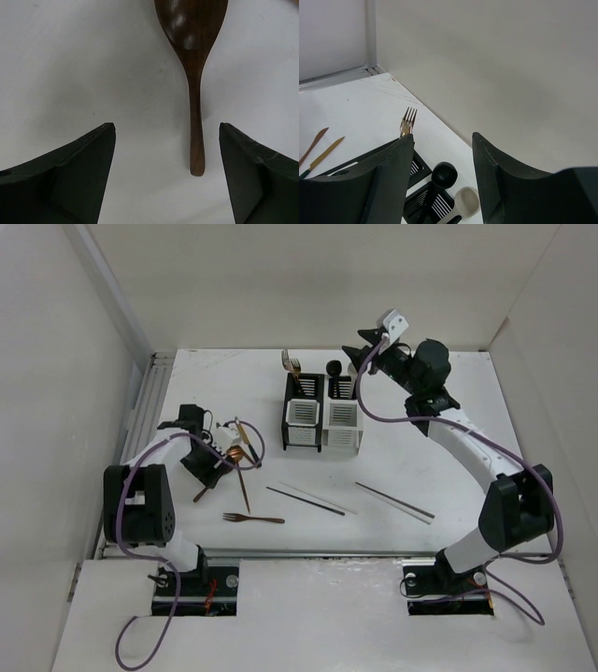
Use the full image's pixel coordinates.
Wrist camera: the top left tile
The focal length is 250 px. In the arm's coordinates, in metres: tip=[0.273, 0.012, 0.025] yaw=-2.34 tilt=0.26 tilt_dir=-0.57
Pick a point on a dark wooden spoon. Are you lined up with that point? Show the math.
Dark wooden spoon: at (192, 4)
Where the gripper would land: (167, 113)
Gap right in the picture ≈ 0.014 m
Gap up in the picture ≈ 0.073 m
Picture right, in the arm's axes = (cos(yaw), sin(yaw)) = (cos(-2.34), sin(-2.34)) = (-0.696, -0.718)
Picture up, in the arm's axes = (-sin(yaw), cos(yaw)) = (0.718, -0.696)
Move = gap right × picture right + gap up × picture up = 0.014 × (-0.696, -0.718) + 0.073 × (0.718, -0.696) = (0.043, -0.061) m
Target = tip + move = (0.273, 0.012) + (0.043, -0.061) = (0.316, -0.049) m
Length of the move = √(0.043² + (-0.061)²) = 0.075 m
Lined up (within 0.02 m)? 0.075 ≥ 0.02, so no
